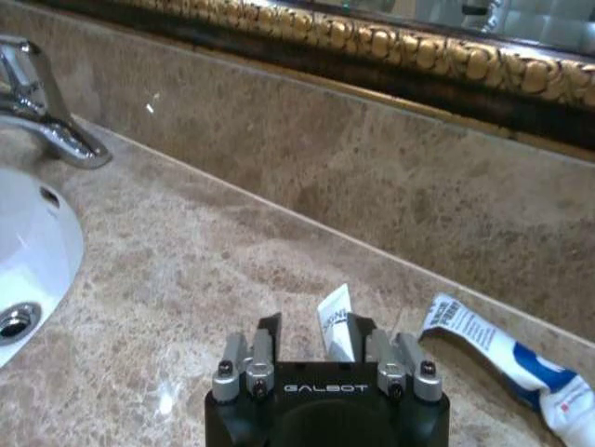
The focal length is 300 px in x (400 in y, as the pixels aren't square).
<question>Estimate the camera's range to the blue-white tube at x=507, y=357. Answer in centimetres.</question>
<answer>About 23 centimetres</answer>
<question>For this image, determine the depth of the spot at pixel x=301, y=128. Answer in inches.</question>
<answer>About 13 inches</answer>
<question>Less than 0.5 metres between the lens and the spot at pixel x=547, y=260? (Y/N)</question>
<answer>Y</answer>
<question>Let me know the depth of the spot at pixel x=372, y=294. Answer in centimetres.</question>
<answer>About 31 centimetres</answer>
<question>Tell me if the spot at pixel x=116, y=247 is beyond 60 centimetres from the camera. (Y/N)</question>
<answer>N</answer>
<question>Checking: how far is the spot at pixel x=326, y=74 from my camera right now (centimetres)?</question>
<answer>About 31 centimetres</answer>
